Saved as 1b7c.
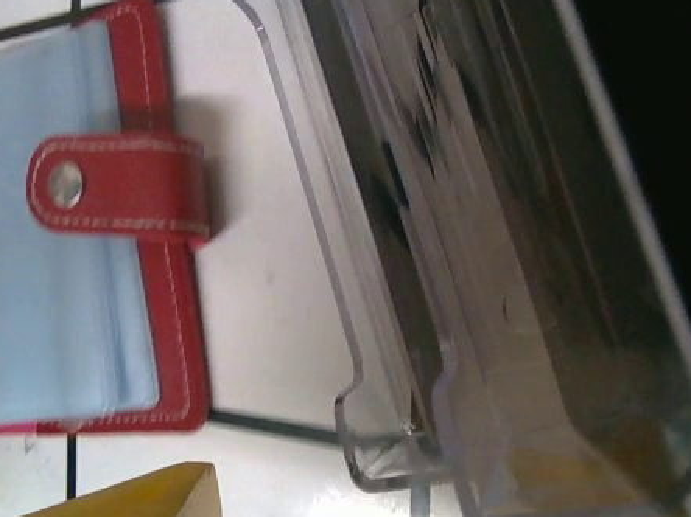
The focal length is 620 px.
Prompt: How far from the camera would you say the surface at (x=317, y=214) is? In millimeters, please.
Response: approx. 128mm

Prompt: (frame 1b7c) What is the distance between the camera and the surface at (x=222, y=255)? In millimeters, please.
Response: approx. 140mm

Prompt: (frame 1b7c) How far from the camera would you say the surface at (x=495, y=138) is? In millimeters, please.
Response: approx. 109mm

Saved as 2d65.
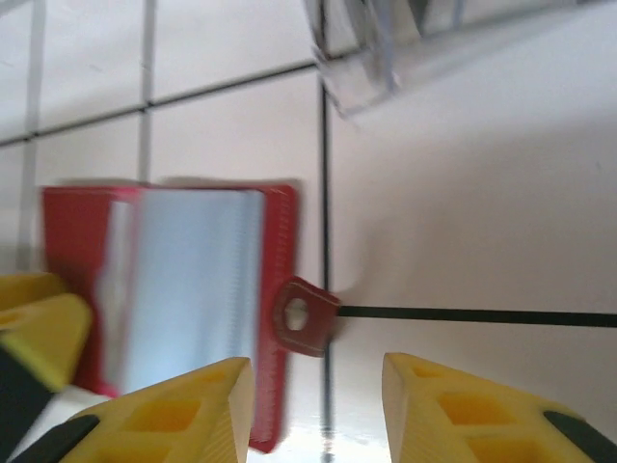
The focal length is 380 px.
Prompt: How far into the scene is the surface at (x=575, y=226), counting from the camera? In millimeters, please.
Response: approx. 113mm

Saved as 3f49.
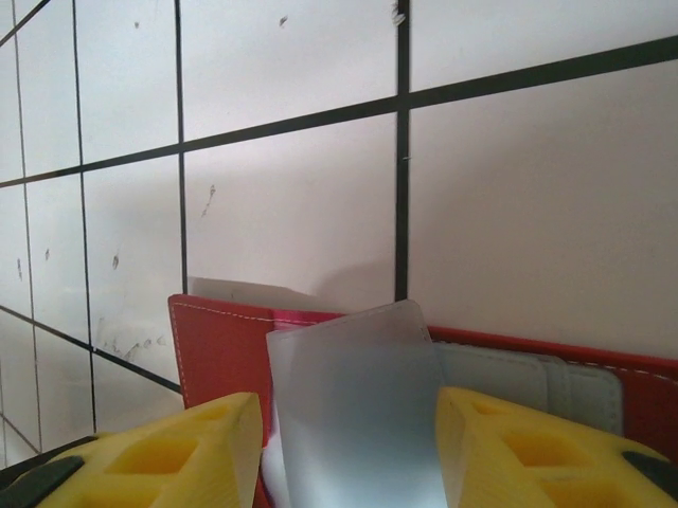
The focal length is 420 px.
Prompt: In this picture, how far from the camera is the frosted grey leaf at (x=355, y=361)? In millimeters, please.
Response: approx. 102mm

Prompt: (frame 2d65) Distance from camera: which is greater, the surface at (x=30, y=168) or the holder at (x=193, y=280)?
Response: the surface at (x=30, y=168)

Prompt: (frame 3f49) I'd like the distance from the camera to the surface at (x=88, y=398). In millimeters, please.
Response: approx. 242mm

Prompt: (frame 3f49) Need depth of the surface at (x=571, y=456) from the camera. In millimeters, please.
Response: approx. 66mm

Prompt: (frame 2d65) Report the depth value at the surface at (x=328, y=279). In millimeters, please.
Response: approx. 145mm

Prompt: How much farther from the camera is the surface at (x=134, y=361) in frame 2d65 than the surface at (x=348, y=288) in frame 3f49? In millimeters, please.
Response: 59mm

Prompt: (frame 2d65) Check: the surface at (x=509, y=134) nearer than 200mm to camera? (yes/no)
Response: yes

